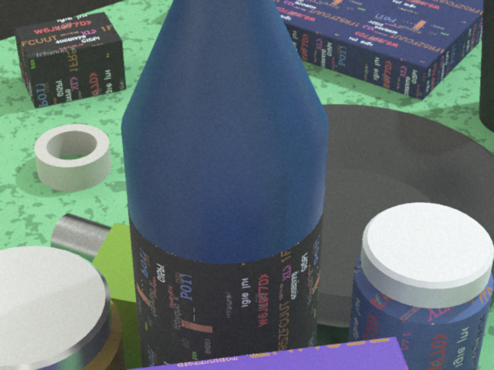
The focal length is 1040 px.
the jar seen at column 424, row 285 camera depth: 42.0 centimetres
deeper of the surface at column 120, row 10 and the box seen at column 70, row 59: the surface at column 120, row 10
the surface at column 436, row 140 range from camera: 65.9 centimetres
